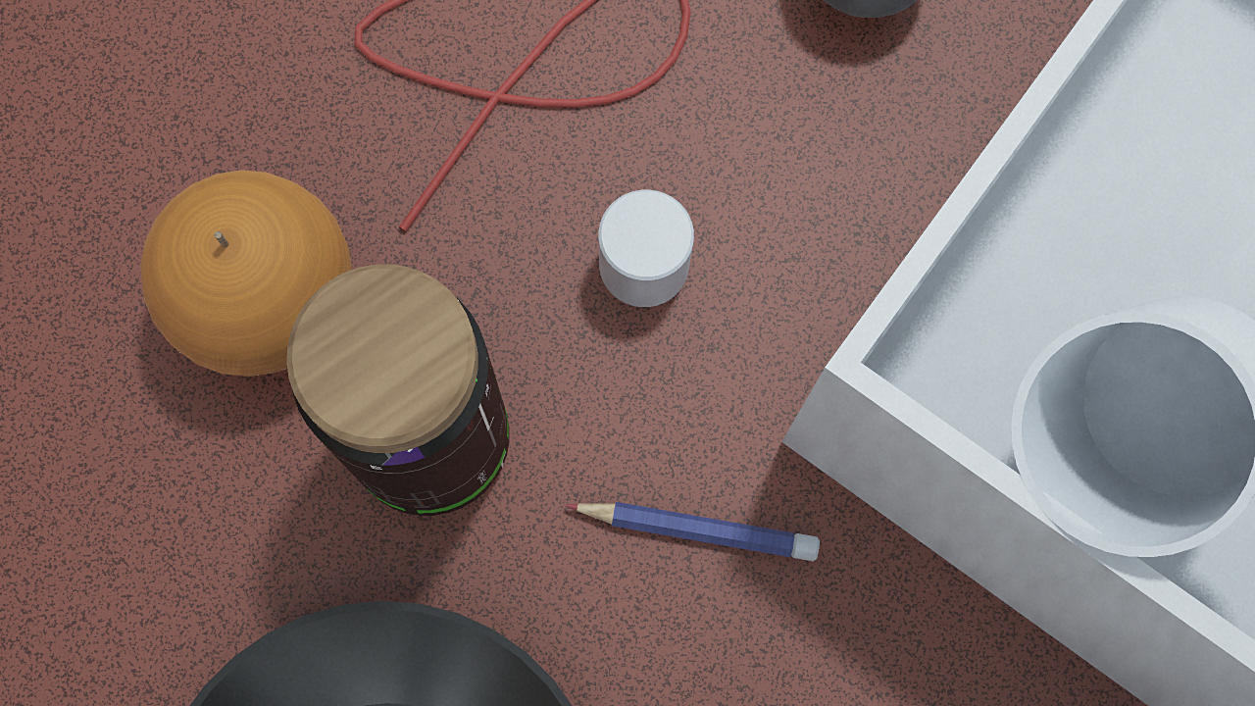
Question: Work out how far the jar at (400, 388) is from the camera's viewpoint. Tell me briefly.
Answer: Roughly 0.450 meters.

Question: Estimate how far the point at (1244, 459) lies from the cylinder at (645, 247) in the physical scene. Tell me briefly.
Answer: 0.219 meters or so.

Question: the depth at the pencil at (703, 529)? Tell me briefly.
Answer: 0.566 meters, roughly.

